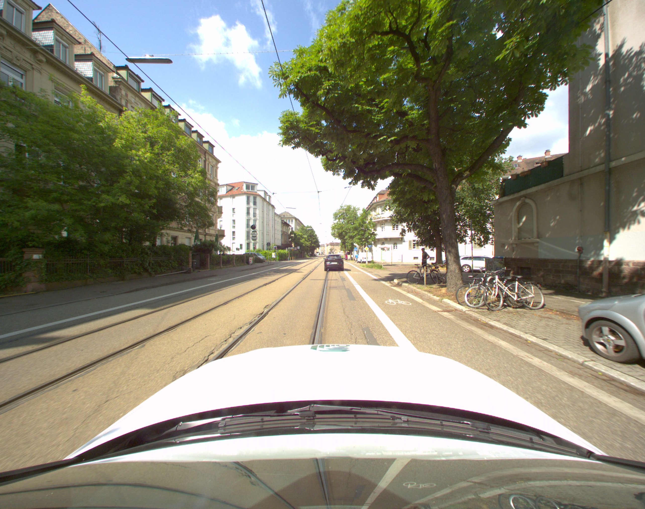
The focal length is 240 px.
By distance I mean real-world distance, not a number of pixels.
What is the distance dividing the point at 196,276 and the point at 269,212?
53358 mm

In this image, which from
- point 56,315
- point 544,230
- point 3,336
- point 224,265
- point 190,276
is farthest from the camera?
point 224,265

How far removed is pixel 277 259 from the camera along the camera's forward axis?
52.0 meters

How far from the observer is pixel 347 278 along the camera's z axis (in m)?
15.4

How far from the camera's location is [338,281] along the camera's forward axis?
1359 centimetres

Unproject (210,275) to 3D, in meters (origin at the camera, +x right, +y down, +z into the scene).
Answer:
(-8.46, 1.64, 17.57)

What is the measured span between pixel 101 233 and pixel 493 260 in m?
20.0

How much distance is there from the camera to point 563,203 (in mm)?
9042

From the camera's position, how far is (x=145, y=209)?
1244 cm

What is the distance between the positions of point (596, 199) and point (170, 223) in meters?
19.0

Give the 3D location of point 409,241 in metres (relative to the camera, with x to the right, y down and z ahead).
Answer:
(14.28, -1.90, 41.68)

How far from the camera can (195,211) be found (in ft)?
56.7

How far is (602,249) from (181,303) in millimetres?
13399

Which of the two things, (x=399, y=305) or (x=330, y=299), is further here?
(x=330, y=299)

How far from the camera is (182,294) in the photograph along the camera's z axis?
9489 millimetres

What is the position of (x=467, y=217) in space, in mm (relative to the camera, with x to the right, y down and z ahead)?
(12636, -3127, 21735)

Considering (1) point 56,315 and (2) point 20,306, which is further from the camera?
(2) point 20,306

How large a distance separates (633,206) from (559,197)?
2.36 metres

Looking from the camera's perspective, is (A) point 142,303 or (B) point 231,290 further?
(B) point 231,290

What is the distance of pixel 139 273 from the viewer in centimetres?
1444

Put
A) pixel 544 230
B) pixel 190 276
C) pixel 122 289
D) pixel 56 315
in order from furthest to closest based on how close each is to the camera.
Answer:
pixel 190 276
pixel 122 289
pixel 544 230
pixel 56 315

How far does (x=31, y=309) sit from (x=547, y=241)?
17845 millimetres

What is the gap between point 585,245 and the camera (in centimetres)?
826
